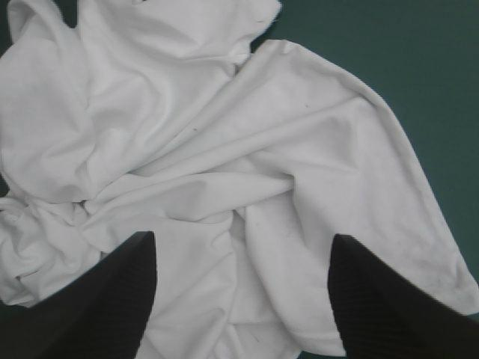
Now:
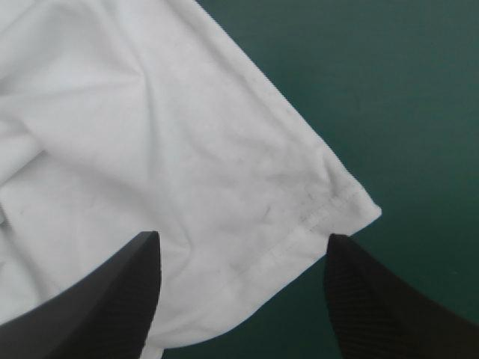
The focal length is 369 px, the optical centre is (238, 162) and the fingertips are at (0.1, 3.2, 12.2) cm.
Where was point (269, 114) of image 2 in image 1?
[429, 220]
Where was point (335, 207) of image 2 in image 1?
[456, 294]
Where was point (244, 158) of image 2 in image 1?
[402, 242]
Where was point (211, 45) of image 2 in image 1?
[406, 167]
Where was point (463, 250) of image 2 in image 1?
out of view
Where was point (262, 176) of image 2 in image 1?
[410, 257]
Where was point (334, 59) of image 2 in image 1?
out of view
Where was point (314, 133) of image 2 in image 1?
[454, 242]
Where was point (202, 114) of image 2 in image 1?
[384, 204]
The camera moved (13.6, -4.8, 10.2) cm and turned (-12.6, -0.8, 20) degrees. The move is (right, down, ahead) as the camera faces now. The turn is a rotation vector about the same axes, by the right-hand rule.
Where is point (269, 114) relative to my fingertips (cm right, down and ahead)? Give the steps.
Same point in image 1: (429, 220)
Lens distortion: small
With the camera's turn undone = (429, 220) rotated by (12.6, 0.8, -20) degrees = (432, 69)
Parallax in x = 432 - 269 = 163 px
Pixels from centre = 432 - 238 = 194 px
Depth = (focal length × move right - pixels from centre × move ahead) / parallax = (369 × 13.6 - 194 × 10.2) / 163 = (5018.4 - 1978.8) / 163 = 3039.6 / 163 = 18.6 cm
Right of the camera = (x - centre x) × depth / focal length = (269 - 238) × 18.6 / 369 = 1.6 cm
Down from the camera = (y - centre y) × depth / focal length = (114 - 162) × 18.6 / 369 = -2.4 cm
From the fingertips = (right, down, depth) - fingertips = (1.6, -2.4, 18.6) - (0.1, 3.2, 12.2) = (1.5, -5.6, 6.4) cm
Between the fingers? no
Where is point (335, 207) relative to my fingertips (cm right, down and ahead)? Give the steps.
Same point in image 1: (456, 294)
Lens distortion: small
With the camera's turn undone = (456, 294) rotated by (12.6, 0.8, -20) degrees = (474, 130)
Parallax in x = 474 - 335 = 139 px
Pixels from centre = 474 - 238 = 236 px
Depth = (focal length × move right - pixels from centre × move ahead) / parallax = (369 × 13.6 - 236 × 10.2) / 139 = (5018.4 - 2407.2) / 139 = 2611.2 / 139 = 18.8 cm
Right of the camera = (x - centre x) × depth / focal length = (335 - 238) × 18.8 / 369 = 4.9 cm
Down from the camera = (y - centre y) × depth / focal length = (207 - 162) × 18.8 / 369 = 2.3 cm
From the fingertips = (right, down, depth) - fingertips = (4.9, 2.3, 18.8) - (0.1, 3.2, 12.2) = (4.8, -0.9, 6.6) cm
Between the fingers? no
